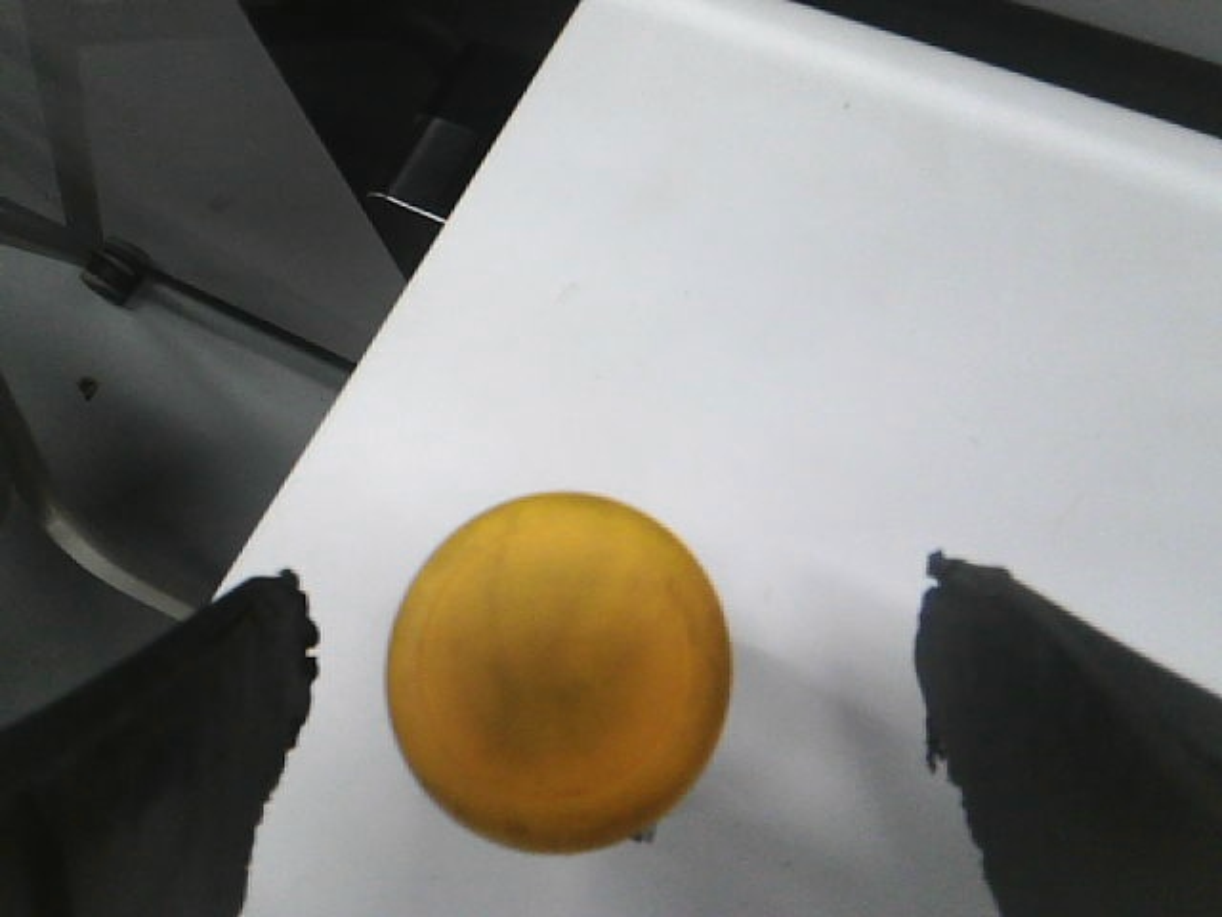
[request] Planning a pinch grasp on the yellow button: how wide is it?
A. 0.008 m
B. 0.017 m
C. 0.082 m
D. 0.037 m
[reply] D
